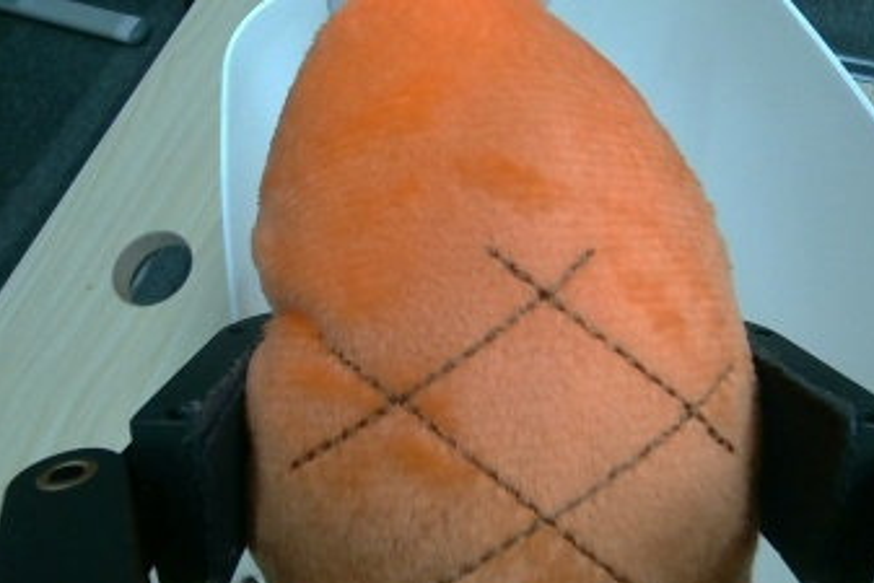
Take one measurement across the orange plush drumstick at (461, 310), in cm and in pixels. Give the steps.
Actual size ≈ 6.0 cm
Edge pixels: (273, 310), (737, 310)
Size in the image = 737 - 273 = 464 px
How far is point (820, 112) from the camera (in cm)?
17.9
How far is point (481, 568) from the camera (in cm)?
6.1
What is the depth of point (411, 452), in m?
0.062
